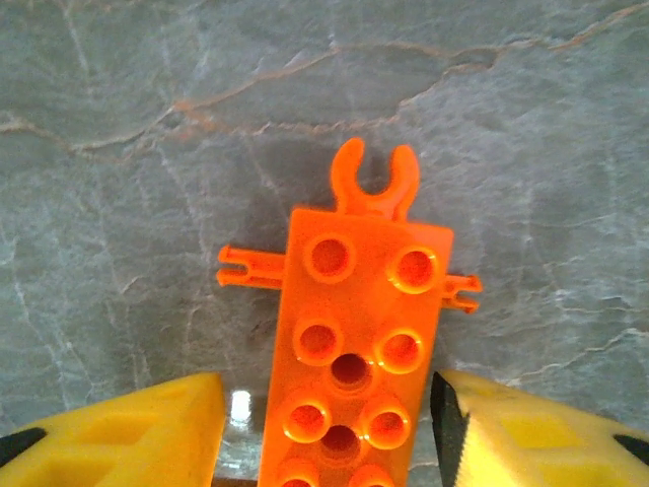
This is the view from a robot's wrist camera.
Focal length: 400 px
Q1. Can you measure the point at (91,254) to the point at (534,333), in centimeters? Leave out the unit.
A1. 11.1

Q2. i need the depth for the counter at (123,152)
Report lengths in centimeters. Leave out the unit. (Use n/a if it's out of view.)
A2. 8.9

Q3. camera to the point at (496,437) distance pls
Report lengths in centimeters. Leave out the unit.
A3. 6.2

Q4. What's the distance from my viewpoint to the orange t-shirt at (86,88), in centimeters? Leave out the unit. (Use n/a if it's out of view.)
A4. n/a

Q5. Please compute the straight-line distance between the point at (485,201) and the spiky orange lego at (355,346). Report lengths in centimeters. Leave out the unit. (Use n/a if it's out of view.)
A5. 4.9

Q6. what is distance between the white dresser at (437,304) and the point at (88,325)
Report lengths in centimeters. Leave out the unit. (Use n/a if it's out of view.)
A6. n/a

